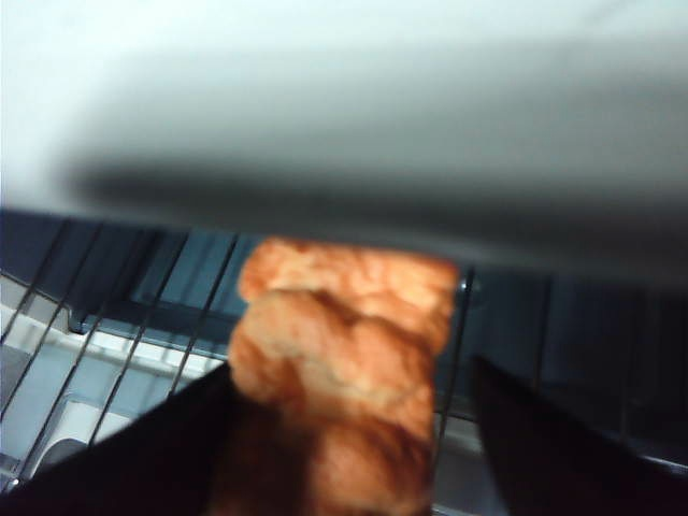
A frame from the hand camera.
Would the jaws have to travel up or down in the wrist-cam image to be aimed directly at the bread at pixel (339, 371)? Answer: up
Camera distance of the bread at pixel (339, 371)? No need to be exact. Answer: 0.10 m
